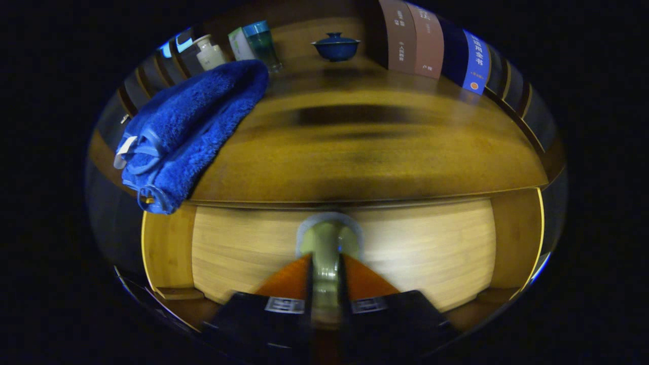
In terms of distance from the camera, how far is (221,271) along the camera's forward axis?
0.566 ft

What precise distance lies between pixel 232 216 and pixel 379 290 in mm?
212

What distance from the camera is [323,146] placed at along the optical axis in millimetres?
92

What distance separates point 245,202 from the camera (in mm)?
83

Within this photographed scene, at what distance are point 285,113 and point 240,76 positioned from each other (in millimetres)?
68

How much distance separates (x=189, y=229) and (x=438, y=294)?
0.383 metres

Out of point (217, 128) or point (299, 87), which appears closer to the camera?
point (217, 128)

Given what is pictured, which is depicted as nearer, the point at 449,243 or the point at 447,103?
the point at 447,103

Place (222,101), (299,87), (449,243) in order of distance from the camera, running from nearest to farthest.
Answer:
(222,101) < (299,87) < (449,243)

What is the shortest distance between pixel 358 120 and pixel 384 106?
29 millimetres

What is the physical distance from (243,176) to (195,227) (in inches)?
8.70

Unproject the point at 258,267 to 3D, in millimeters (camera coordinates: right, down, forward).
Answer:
(-89, 114, 175)

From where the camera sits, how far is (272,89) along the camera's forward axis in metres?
0.141

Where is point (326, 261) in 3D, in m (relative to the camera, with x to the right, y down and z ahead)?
(-0.001, 0.067, 0.124)

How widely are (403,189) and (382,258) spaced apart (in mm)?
125

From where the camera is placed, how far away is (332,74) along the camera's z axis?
140mm

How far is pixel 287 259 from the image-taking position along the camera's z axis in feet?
0.584

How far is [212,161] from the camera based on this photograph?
10.2 centimetres

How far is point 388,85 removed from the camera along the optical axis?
0.120 metres

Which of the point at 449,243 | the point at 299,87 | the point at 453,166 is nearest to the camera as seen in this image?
the point at 453,166

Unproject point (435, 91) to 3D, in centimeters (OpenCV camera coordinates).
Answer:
(10.9, -11.5, 11.2)

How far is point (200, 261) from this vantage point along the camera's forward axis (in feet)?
0.589

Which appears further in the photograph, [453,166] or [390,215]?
[390,215]
